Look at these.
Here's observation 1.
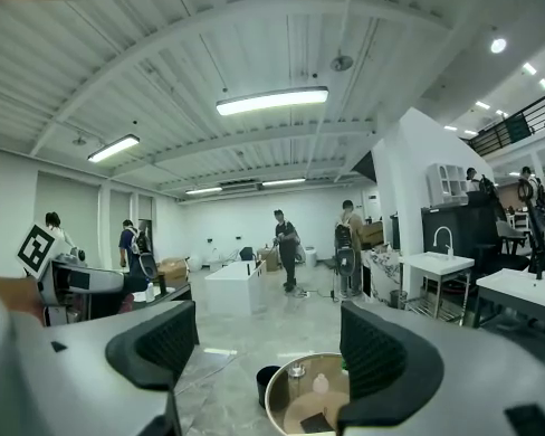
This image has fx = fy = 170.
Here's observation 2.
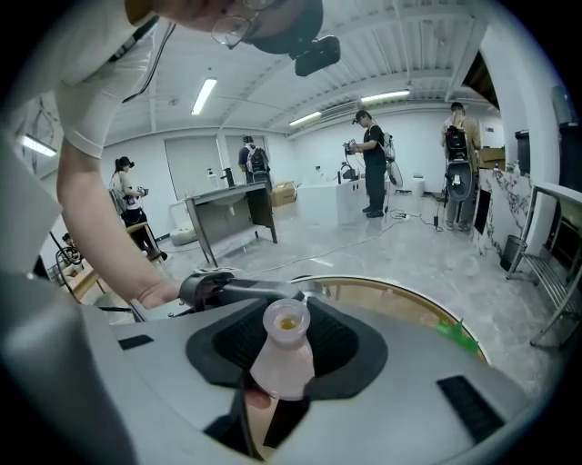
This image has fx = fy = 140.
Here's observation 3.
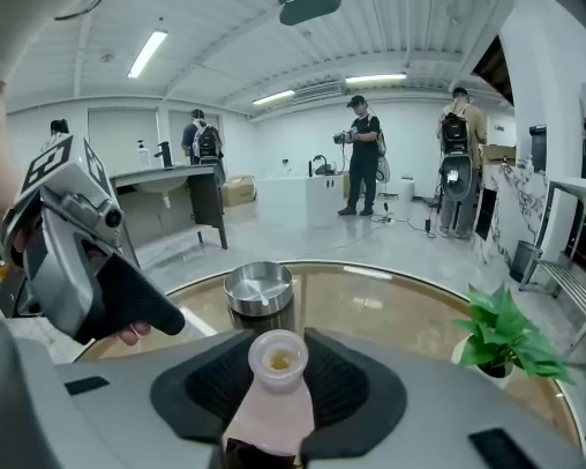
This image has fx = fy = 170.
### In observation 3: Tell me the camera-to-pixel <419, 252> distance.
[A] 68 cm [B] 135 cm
[B] 135 cm

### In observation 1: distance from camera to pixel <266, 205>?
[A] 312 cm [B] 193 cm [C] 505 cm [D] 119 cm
[C] 505 cm

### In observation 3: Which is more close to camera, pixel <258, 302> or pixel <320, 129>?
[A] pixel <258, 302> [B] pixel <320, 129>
[A] pixel <258, 302>

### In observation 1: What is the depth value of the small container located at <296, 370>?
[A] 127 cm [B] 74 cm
[B] 74 cm

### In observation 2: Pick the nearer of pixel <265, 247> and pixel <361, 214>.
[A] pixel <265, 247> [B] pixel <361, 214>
[A] pixel <265, 247>

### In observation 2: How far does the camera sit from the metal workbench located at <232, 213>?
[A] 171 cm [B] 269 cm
[A] 171 cm

